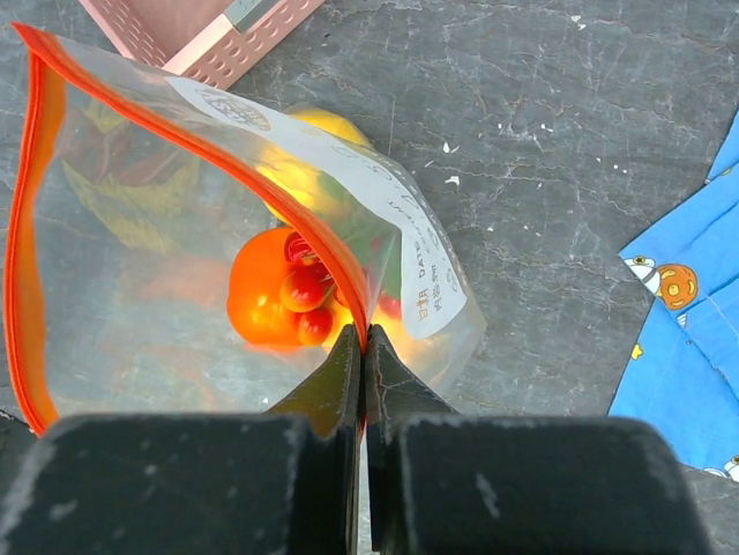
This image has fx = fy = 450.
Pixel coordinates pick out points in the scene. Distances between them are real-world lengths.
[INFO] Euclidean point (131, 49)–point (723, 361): 46.2 cm
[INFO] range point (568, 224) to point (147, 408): 37.5 cm
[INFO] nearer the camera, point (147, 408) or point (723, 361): Point (723, 361)
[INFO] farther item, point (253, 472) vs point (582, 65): Point (582, 65)
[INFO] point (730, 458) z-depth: 33.8 cm
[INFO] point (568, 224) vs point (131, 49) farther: Point (568, 224)
